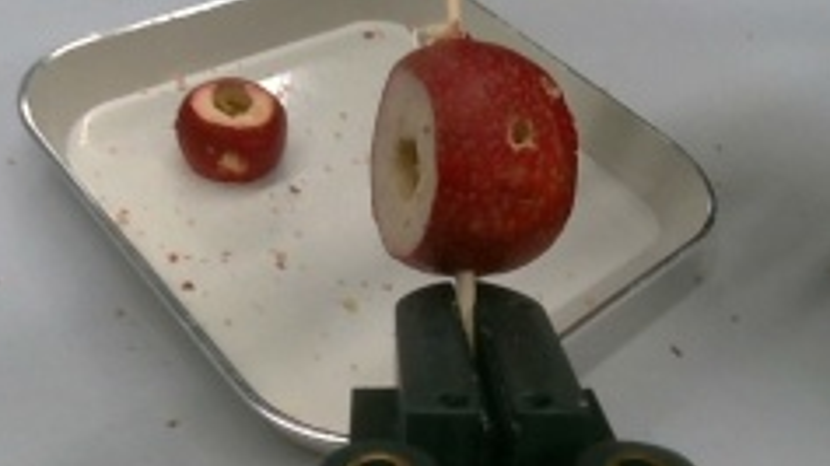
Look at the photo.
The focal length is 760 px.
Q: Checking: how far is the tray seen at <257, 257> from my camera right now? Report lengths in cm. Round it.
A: Around 19 cm.
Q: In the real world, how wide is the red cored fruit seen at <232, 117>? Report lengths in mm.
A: Close to 28 mm.
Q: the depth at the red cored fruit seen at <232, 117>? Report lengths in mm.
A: Estimated at 198 mm.
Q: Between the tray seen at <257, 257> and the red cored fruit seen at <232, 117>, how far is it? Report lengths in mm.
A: About 38 mm.
